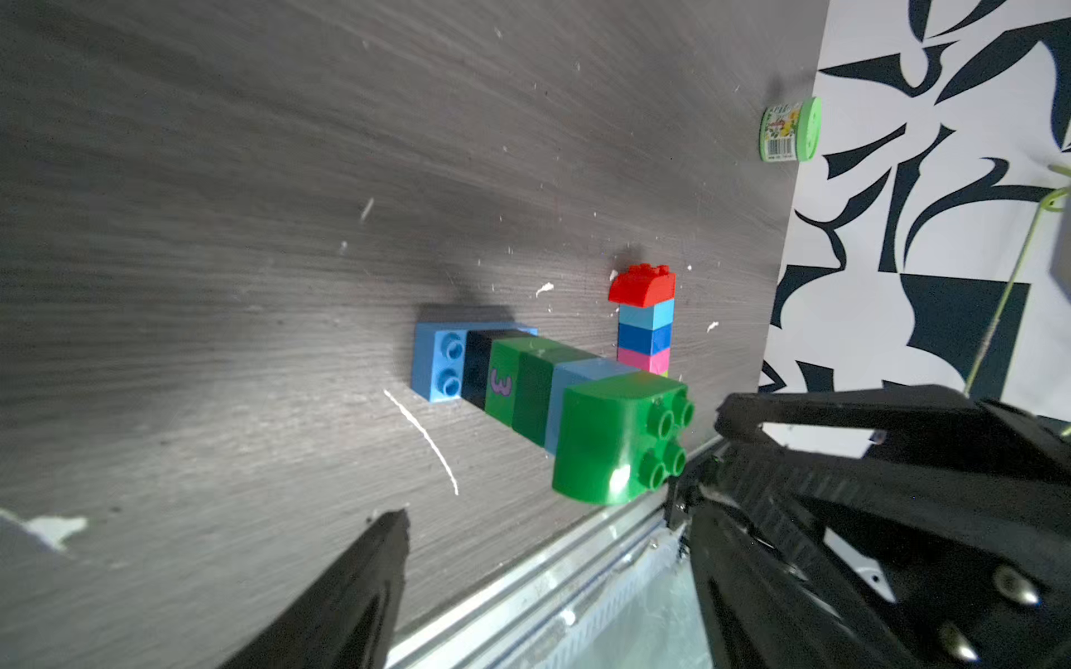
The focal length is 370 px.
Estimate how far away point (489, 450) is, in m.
0.226
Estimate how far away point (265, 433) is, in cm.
14.1
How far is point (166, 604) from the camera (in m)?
0.128
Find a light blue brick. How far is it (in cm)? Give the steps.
Location: (656, 316)
Edge pixels: (619, 319), (673, 313)
Apparent size = √((673 - 619)² + (319 - 313)²) = 54 px
Actual size ≈ 4.2 cm
Distance = focal length · actual size / apparent size = 370 · 4.2 / 54 = 28.8 cm
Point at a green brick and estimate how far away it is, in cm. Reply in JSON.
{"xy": [626, 414], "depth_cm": 11.0}
